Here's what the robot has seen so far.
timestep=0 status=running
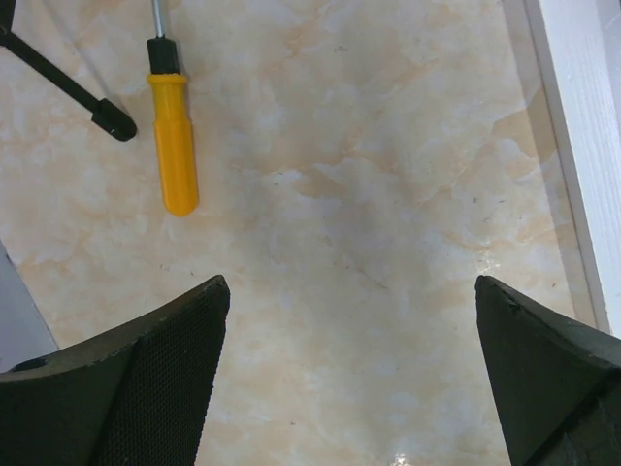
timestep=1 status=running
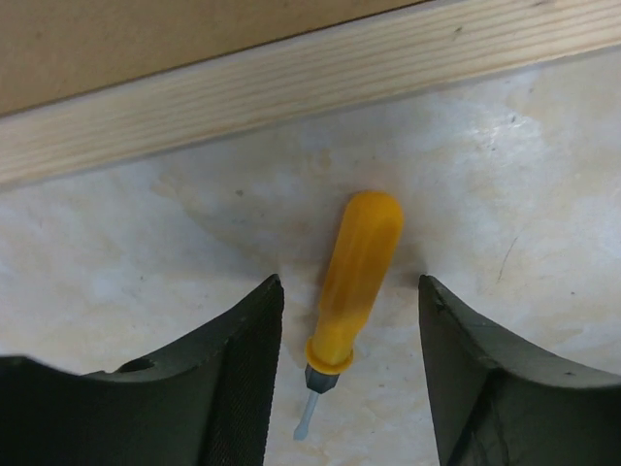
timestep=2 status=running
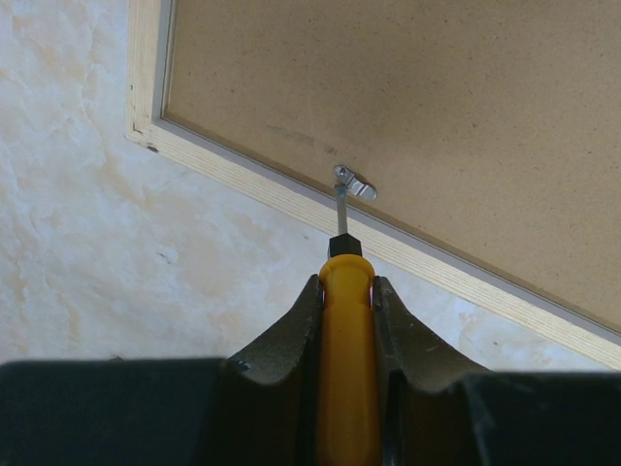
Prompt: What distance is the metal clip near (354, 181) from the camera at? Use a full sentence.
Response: The metal clip near (354, 181) appears at a camera distance of 0.197 m.

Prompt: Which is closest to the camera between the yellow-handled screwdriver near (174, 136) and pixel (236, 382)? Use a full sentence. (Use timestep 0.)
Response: Checking the yellow-handled screwdriver near (174, 136) against pixel (236, 382), the one with less depth is the yellow-handled screwdriver near (174, 136).

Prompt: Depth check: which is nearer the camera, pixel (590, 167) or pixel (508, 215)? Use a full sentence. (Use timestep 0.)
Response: Checking pixel (590, 167) against pixel (508, 215), the one with less depth is pixel (590, 167).

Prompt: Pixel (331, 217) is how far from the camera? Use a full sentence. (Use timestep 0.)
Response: Relative to the camera, pixel (331, 217) sits at a depth of 0.227 m.

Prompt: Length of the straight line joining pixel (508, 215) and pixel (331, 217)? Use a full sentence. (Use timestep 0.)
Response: Going straight from pixel (508, 215) to pixel (331, 217) covers 0.092 m.

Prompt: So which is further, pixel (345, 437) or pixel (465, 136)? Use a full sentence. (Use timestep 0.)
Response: Of the pair pixel (345, 437) and pixel (465, 136), the one farther out is pixel (345, 437).

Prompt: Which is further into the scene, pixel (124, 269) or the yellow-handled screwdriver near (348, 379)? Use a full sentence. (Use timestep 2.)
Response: Seen from the camera, of pixel (124, 269) and the yellow-handled screwdriver near (348, 379) the further one is pixel (124, 269).

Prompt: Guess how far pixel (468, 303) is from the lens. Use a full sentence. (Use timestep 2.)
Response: The camera is separated from pixel (468, 303) by 0.222 m.

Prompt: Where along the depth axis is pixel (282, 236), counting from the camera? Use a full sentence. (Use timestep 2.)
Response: The estimated depth of pixel (282, 236) from the camera is 0.242 m.

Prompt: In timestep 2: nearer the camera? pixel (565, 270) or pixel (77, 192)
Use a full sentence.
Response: For pixel (565, 270) versus pixel (77, 192), closer to the camera is pixel (565, 270).

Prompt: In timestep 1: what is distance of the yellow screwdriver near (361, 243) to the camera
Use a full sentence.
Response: The yellow screwdriver near (361, 243) appears at a camera distance of 0.130 m.

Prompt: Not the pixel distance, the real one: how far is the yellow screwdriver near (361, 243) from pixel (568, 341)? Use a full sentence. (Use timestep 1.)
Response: The estimated distance from pixel (568, 341) to the yellow screwdriver near (361, 243) is 0.101 m.

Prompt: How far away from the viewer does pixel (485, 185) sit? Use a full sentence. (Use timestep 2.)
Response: The distance between the lens and pixel (485, 185) is 0.176 m.

